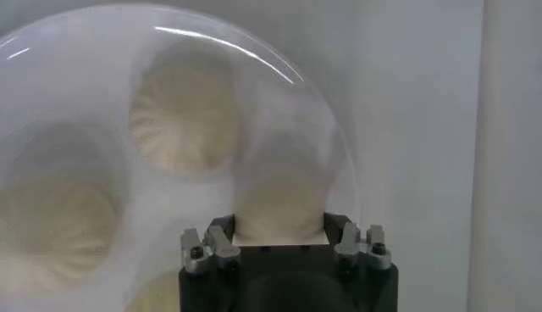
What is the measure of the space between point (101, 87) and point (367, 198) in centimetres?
24.9

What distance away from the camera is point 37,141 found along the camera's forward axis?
19.8 centimetres

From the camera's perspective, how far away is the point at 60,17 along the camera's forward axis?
0.182 metres

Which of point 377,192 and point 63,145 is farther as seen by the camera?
point 377,192

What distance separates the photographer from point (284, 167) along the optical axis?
0.256m

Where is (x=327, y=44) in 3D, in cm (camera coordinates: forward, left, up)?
(25.5, -5.0, 10.7)

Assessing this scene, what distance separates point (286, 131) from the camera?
0.787ft

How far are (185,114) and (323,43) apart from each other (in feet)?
0.466

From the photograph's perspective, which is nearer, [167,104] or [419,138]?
[167,104]

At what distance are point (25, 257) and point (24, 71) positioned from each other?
0.121 metres

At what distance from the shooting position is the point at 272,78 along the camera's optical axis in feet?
0.743

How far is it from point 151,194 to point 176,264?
6.2 cm

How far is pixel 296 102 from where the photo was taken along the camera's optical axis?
23.3cm

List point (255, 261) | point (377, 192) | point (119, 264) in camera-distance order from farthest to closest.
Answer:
point (377, 192), point (119, 264), point (255, 261)

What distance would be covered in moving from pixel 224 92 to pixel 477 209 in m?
0.298

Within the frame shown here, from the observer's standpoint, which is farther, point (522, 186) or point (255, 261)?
point (522, 186)

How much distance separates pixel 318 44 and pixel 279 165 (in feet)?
0.380

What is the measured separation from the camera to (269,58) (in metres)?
0.221

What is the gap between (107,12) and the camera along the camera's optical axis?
190mm

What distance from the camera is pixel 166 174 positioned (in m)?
0.226

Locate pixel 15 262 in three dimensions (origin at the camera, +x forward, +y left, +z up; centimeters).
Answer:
(17.0, 15.8, -6.2)

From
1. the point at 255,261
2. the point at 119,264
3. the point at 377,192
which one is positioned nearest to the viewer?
the point at 255,261

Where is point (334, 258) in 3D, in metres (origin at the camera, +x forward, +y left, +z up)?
(0.156, -0.035, -0.054)
